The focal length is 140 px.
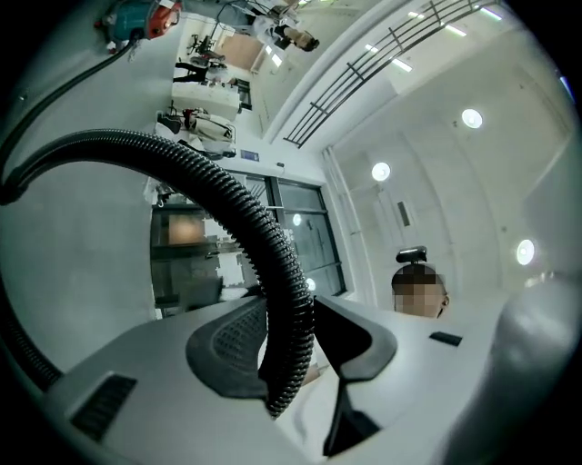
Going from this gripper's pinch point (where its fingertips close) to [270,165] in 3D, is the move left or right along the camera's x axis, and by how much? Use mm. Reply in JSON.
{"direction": "left", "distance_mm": 474}

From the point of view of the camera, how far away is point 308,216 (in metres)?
4.108

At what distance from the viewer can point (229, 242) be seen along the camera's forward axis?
102.62 inches

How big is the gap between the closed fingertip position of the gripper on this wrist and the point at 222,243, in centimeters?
274.6

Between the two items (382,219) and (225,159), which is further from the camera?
(382,219)

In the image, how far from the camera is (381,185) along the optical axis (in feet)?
11.863

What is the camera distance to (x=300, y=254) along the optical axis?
355.3 cm

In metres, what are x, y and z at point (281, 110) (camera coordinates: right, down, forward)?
(-0.172, -2.842, 2.644)

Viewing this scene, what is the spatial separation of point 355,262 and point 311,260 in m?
1.498

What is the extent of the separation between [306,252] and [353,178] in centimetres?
309.7

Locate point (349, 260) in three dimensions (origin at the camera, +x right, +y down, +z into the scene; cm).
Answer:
(184.7, 90.9, 393.6)

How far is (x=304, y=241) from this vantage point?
12.333 ft

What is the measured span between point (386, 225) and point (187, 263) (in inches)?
195.47

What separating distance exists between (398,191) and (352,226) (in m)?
1.774

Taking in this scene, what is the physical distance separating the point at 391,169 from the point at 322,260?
3.501m

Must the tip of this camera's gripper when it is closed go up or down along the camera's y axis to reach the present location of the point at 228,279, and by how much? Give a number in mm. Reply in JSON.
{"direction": "down", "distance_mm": 877}

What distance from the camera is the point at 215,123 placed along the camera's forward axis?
7.329ft

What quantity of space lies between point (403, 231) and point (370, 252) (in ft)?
3.845

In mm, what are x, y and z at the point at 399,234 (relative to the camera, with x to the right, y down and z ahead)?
(3149, 126, 3303)

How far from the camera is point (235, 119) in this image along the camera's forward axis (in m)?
3.126

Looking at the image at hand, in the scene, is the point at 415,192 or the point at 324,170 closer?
the point at 415,192

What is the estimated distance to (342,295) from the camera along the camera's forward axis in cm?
370.4

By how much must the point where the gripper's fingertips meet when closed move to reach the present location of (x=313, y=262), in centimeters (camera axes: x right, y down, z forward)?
(66.7, 84.8, 360.2)

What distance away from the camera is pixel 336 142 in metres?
4.213
